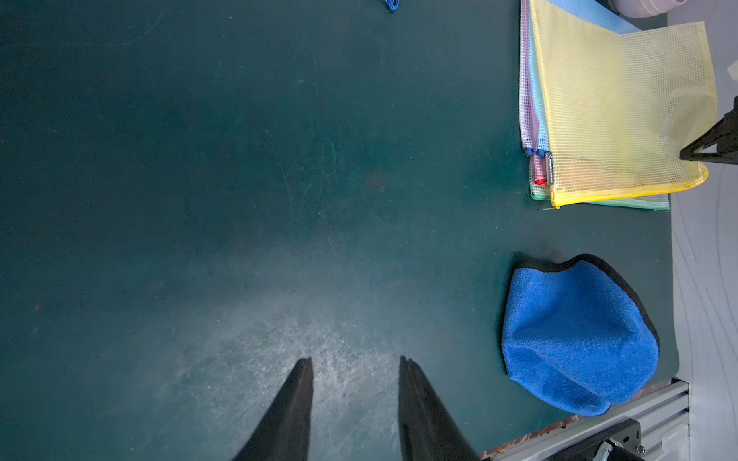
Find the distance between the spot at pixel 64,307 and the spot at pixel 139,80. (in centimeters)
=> 13.5 centimeters
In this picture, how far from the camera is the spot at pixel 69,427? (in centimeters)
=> 15.0 centimeters
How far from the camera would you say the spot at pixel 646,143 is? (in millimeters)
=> 429 millimeters
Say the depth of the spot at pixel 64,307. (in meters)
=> 0.149 meters
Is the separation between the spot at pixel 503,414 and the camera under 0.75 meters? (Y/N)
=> Y
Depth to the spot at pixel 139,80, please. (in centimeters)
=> 16.6 centimeters
